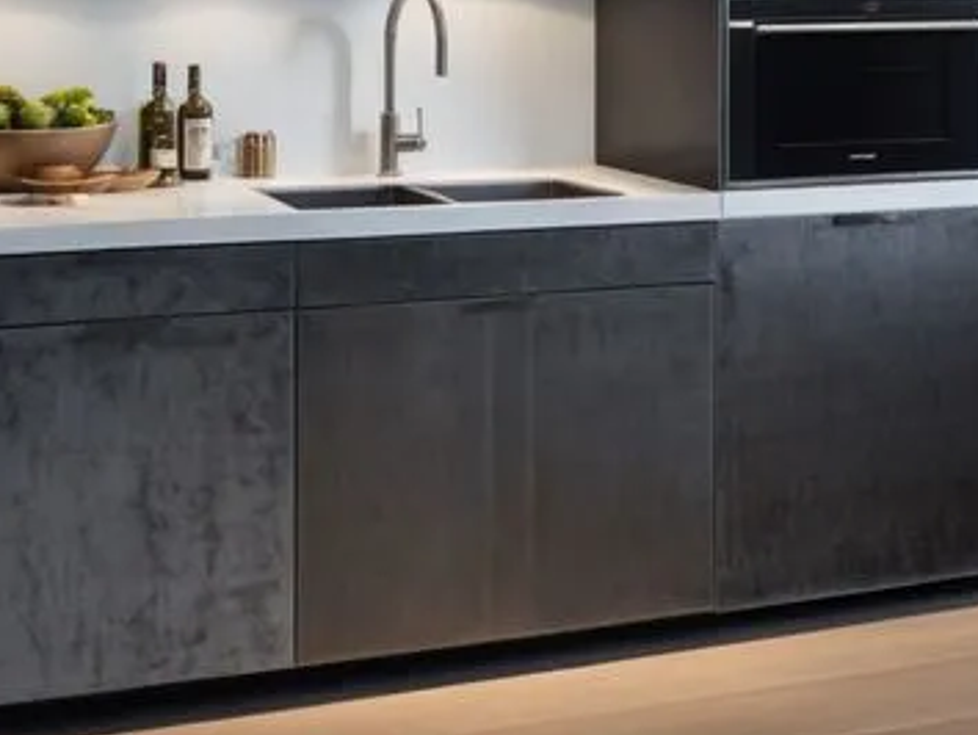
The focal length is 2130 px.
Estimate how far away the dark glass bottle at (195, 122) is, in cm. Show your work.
Opposite edges: (195, 64), (195, 180)
Actual size ~ 24.0 cm
Size in pixels = 180 - 64 = 116 px
Depth = focal length * actual size / size in pixels = 2130 * 24.0 / 116 = 440.7 cm
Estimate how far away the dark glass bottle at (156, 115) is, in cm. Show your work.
Opposite edges: (158, 61), (158, 183)
Actual size ~ 25.3 cm
Size in pixels = 183 - 61 = 122 px
Depth = focal length * actual size / size in pixels = 2130 * 25.3 / 122 = 441.7 cm
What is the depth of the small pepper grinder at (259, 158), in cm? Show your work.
Opposite edges: (256, 130), (256, 180)
Actual size ~ 10.5 cm
Size in pixels = 180 - 130 = 50 px
Depth = focal length * actual size / size in pixels = 2130 * 10.5 / 50 = 447.3 cm
